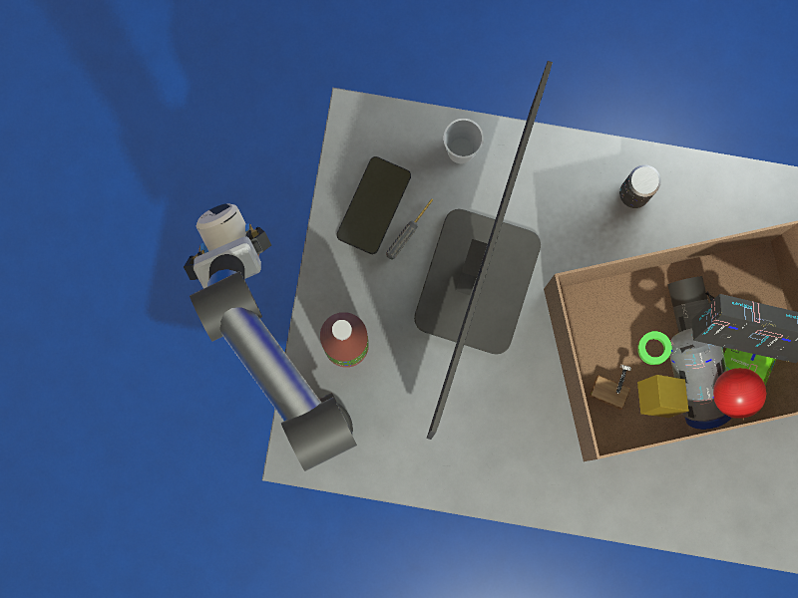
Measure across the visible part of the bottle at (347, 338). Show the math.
Actual span ≈ 7.1 cm
Endpoints: (323, 346), (366, 332)
Span in pixels = √((366 - 323)² + (346 - 332)²) = 45 px
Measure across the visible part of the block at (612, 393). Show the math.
Actual span ≈ 6.0 cm
Endpoints: (592, 385), (626, 399)
Span in pixels = √((626 - 592)² + (399 - 385)²) = 37 px
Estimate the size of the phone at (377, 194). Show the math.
Actual span ≈ 15.6 cm
Endpoints: (355, 246), (392, 163)
Span in pixels = √((392 - 355)² + (246 - 163)²) = 91 px
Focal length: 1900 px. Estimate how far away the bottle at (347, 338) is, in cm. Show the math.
Distance from the camera = focal length × actual span / span in pixels = 1900 × 7.1 / 45 = 299.8 cm
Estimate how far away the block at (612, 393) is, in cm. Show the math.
Distance from the camera = focal length × actual span / span in pixels = 1900 × 6.0 / 37 = 308.1 cm
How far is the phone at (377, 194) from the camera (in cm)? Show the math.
Distance from the camera = focal length × actual span / span in pixels = 1900 × 15.6 / 91 = 325.7 cm
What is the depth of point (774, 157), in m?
3.940
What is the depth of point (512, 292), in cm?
321.3
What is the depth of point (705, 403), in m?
3.067
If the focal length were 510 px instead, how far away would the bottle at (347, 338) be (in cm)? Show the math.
Distance from the camera = focal length × actual span / span in pixels = 510 × 7.1 / 45 = 80.5 cm
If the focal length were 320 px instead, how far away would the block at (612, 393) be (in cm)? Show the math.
Distance from the camera = focal length × actual span / span in pixels = 320 × 6.0 / 37 = 51.9 cm
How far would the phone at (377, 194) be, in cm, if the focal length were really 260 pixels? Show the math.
Distance from the camera = focal length × actual span / span in pixels = 260 × 15.6 / 91 = 44.6 cm
